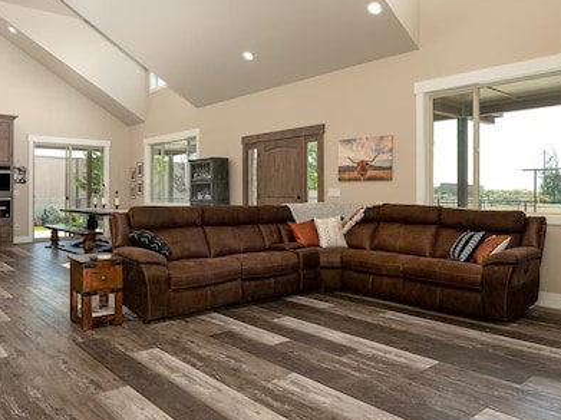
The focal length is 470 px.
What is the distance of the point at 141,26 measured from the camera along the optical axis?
7064mm

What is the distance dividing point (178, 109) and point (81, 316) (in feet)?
21.9

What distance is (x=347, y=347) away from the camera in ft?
11.3

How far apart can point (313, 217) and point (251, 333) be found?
102 inches

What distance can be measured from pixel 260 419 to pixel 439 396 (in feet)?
3.35

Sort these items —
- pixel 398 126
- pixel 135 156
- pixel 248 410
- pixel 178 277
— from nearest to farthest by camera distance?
pixel 248 410, pixel 178 277, pixel 398 126, pixel 135 156

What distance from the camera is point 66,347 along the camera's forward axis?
331 cm

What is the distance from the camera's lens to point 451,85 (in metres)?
5.38

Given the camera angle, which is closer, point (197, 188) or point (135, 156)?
point (197, 188)

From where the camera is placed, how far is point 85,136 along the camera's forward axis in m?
10.7

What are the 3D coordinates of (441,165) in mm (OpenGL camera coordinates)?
(1928, 548, -5784)

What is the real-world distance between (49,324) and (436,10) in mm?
5219

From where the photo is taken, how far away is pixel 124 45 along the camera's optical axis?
24.8 feet

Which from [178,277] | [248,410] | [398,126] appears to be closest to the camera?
[248,410]

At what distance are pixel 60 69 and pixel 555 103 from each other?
917 cm

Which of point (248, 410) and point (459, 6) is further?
point (459, 6)

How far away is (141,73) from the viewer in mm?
10676

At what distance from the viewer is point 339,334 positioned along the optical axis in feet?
12.3

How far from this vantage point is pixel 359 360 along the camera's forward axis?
319cm

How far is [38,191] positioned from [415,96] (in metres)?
8.22

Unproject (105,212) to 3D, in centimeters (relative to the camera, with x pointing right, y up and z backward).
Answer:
(-296, -4, -772)

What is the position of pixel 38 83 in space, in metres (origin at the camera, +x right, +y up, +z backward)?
(-5.37, 2.79, -9.87)

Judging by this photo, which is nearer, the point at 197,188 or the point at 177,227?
the point at 177,227
